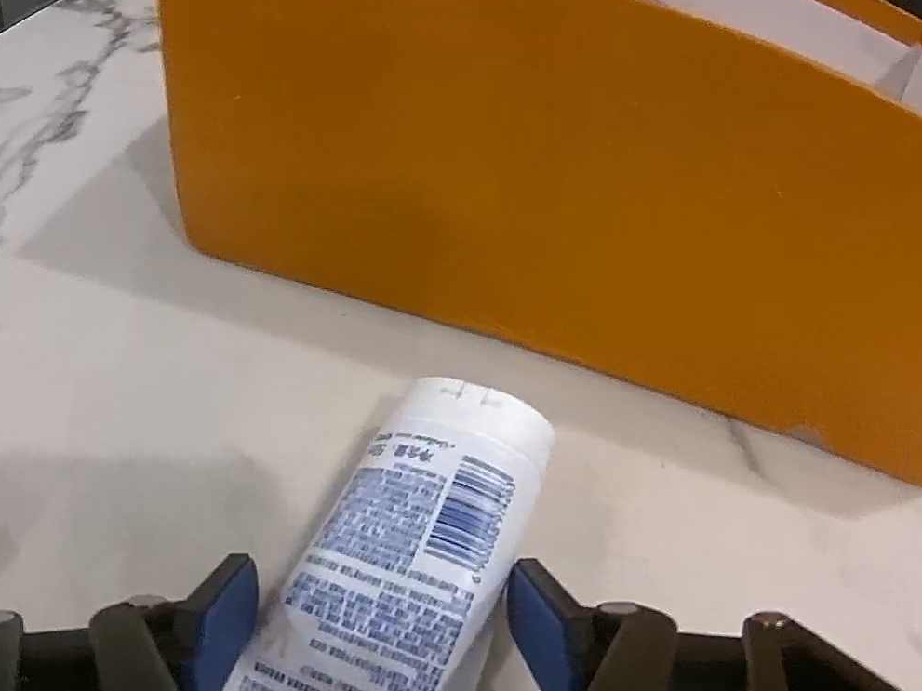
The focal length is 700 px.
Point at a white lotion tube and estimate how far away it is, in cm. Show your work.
Location: (426, 518)
Endpoints: (309, 542), (488, 651)
Apparent span = √((488 - 309)² + (651 - 542)²) = 210 px
Physical span ≈ 4.3 cm
Distance = focal length · physical span / apparent span = 700 · 4.3 / 210 = 14.3 cm
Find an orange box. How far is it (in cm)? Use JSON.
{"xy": [584, 174], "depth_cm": 16.5}
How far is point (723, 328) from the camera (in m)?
0.18
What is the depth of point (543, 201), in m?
0.17
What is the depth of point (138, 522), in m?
0.17
